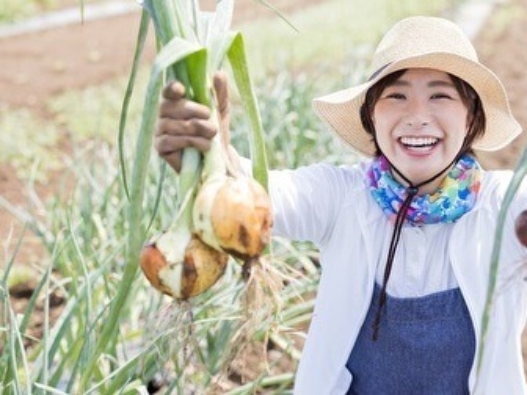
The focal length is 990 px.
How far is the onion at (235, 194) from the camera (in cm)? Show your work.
Endpoints: (220, 135), (220, 251)
True size: about 14.2 cm
Apparent size = 251 - 135 = 116 px
Distance from the camera = focal length * true size / apparent size = 990 * 14.2 / 116 = 121.2 cm
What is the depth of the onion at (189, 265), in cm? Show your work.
Endpoints: (146, 244), (213, 285)
True size: about 9.6 cm
Apparent size = sqrt((213 - 146)^2 + (285 - 244)^2) = 79 px
Distance from the camera = focal length * true size / apparent size = 990 * 9.6 / 79 = 120.3 cm
